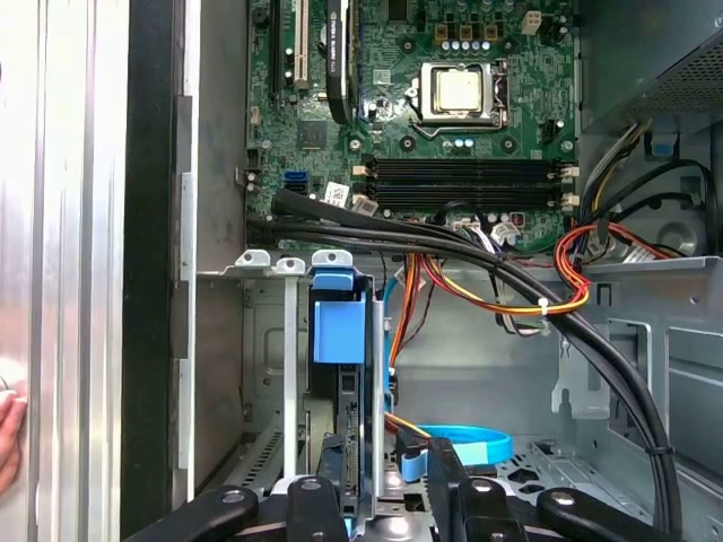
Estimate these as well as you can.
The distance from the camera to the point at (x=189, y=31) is 7.3in.
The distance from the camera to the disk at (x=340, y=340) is 7.5in.
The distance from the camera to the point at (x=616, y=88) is 11.5in.
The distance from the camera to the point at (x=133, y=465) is 6.8in.
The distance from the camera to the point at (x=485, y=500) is 3.9in.
